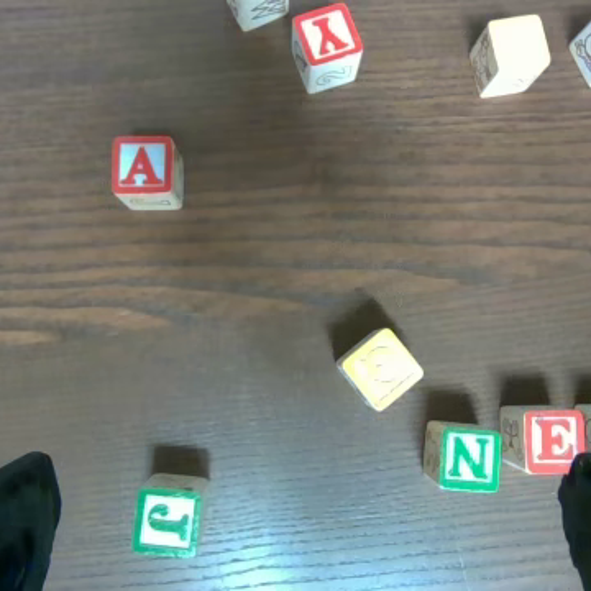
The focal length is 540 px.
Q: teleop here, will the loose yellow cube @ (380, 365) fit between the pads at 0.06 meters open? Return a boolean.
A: true
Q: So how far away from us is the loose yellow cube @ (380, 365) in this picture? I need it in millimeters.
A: 261 millimeters
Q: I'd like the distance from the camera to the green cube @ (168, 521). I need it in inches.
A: 9.8 inches
